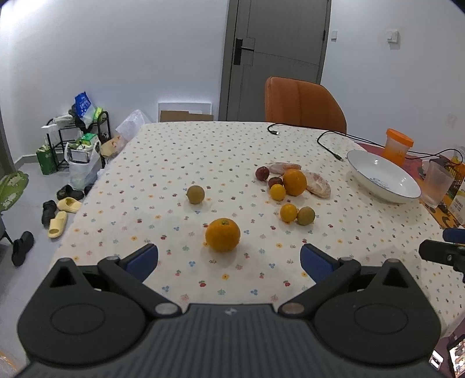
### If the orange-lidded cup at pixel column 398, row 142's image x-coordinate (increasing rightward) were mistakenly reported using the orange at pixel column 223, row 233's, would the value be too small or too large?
too small

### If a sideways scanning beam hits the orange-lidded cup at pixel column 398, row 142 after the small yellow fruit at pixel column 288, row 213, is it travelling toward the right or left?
right

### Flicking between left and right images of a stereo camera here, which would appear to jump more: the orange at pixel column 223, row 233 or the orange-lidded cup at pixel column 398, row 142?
the orange

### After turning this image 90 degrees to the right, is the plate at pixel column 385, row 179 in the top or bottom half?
bottom

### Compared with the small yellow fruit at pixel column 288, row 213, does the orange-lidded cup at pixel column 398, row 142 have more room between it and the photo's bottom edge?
yes

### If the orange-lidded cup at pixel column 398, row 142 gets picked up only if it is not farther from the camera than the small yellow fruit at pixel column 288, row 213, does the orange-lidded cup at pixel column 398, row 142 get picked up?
no

